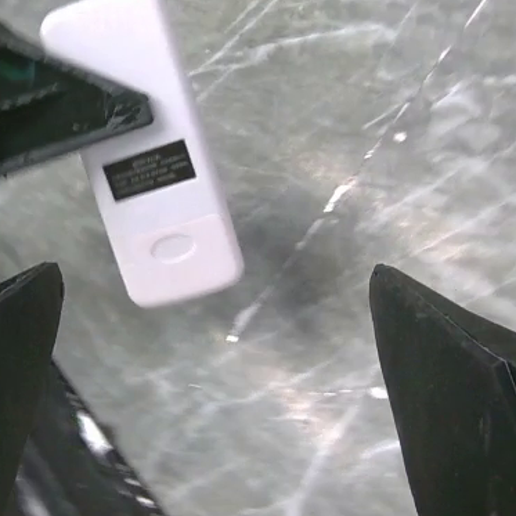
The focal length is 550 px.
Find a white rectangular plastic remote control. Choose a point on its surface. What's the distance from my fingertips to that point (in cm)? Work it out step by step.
Where the fingertips would meet: pixel (213, 277), depth ≈ 14.9 cm
White rectangular plastic remote control: pixel (159, 195), depth ≈ 23.3 cm
Forward = object depth − fingertip depth = 23.3 − 14.9 = 8.4 cm
Right of the fingertips ≈ -2.6 cm
Down from the fingertips ≈ -2.5 cm
Straight-line distance = √(forward² + right² + down²) = √(8.4² + (-2.6)² + (-2.5)²) = 9.1 cm
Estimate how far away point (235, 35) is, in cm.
39.7
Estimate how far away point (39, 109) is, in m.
0.219
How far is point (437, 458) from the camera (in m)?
0.101
